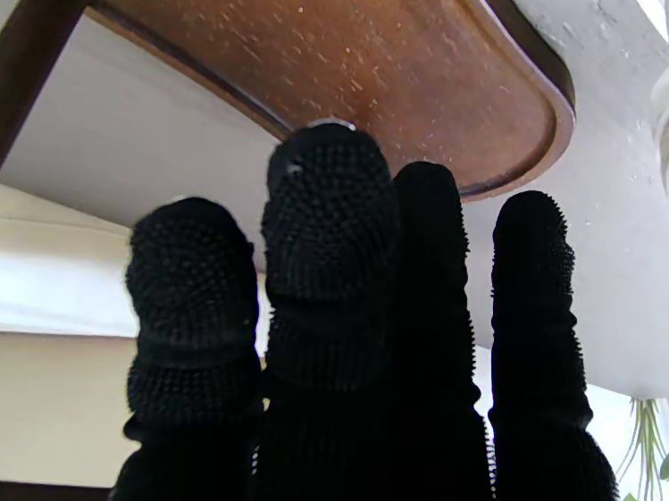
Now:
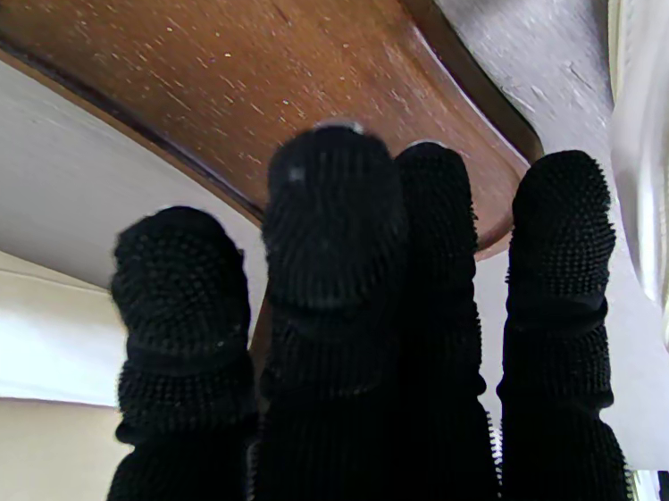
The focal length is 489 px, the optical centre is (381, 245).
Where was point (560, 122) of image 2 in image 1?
[587, 55]
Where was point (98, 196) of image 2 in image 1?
[168, 149]
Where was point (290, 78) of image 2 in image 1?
[353, 27]
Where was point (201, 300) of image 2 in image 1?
on the gripper
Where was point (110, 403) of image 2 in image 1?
hidden
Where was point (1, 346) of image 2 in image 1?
[82, 292]
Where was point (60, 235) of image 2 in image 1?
[129, 189]
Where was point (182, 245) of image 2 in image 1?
on the gripper
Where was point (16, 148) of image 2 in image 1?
[99, 108]
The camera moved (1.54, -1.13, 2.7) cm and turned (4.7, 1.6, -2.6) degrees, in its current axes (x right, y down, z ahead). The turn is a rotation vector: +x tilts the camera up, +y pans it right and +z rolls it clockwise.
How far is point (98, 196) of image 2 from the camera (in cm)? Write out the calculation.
In image 1: (168, 149)
Lens distortion: small
With the camera's turn undone = (168, 149) rotated by (-4.7, -1.6, 2.6) degrees = (158, 179)
Disparity in x = 158 − 98 = 60 px
Pixels from centre = 158 − 381 = -223 px
Depth = (focal length × move right − pixels from centre × move ahead) ÷ disparity = (489 × 1.54 − (-223) × 2.7) ÷ 60 = (753.06 − (-602.1)) ÷ 60 = 1355.16 ÷ 60 = 22.6 cm
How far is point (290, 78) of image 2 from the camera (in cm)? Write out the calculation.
In image 1: (353, 27)
Lens distortion: small
With the camera's turn undone = (353, 27) rotated by (-4.7, -1.6, 2.6) degrees = (349, 72)
Disparity in x = 349 − 290 = 59 px
Pixels from centre = 349 − 381 = -32 px
Depth = (focal length × move right − pixels from centre × move ahead) ÷ disparity = (489 × 1.54 − (-32) × 2.7) ÷ 59 = (753.06 − (-86.4)) ÷ 59 = 839.46 ÷ 59 = 14.2 cm
